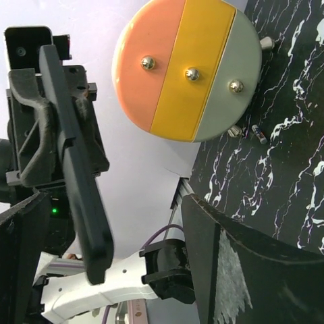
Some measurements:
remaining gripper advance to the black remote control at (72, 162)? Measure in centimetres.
0.9 cm.
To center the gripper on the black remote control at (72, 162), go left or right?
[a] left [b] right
a
